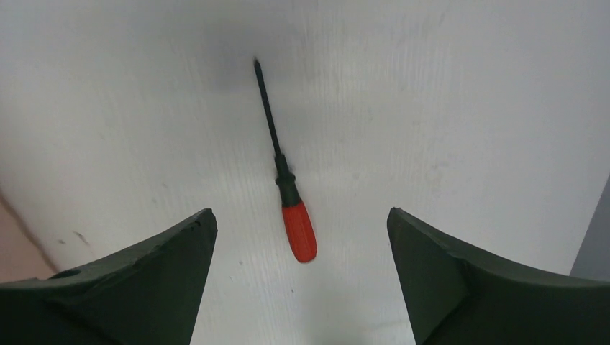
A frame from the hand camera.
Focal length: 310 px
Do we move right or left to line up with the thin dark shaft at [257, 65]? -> left
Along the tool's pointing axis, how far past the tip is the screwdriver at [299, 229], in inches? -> 1.9 in
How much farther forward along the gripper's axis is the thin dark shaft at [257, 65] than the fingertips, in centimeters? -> 11.5 cm
